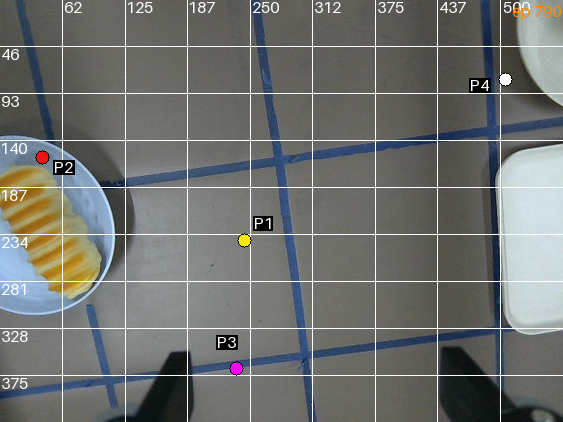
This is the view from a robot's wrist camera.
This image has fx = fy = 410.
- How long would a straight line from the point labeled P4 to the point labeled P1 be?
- 13.4 inches
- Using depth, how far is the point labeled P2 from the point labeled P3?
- 13.1 inches
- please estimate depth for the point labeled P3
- 19.9 inches
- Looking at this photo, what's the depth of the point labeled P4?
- 17.4 inches
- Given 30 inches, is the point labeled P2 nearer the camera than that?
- Yep
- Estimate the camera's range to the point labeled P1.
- 18.7 inches
